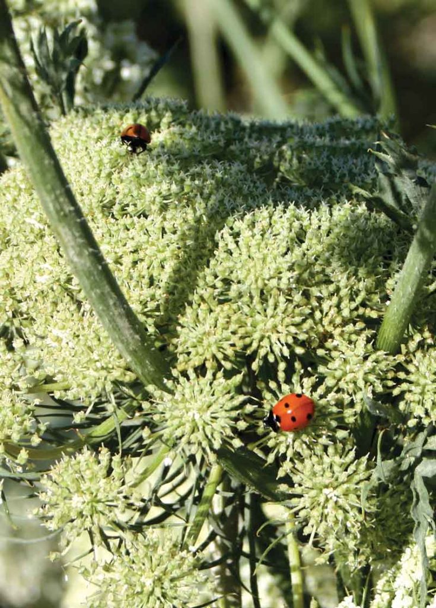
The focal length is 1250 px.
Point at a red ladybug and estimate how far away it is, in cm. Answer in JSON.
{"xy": [290, 412], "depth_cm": 17.2}
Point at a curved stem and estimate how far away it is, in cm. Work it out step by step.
Pixel: (204, 504)
Endpoints: (189, 544), (219, 464)
Span in pixels = sqrt((219 - 189)^2 + (544 - 464)^2) = 85 px
Real span ≈ 1.3 cm
Depth = focal length * real span / span in pixels = 1250 * 1.3 / 85 = 19.1 cm
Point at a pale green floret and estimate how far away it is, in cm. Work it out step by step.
Pixel: (331, 495)
Endpoints: (319, 445), (351, 566)
Span in pixels = sqrt((351 - 319)^2 + (566 - 445)^2) = 125 px
Real span ≈ 1.8 cm
Depth = focal length * real span / span in pixels = 1250 * 1.8 / 125 = 18.0 cm
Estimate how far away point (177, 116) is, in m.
0.221
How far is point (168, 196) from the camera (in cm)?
19.4
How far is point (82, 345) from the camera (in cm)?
18.1
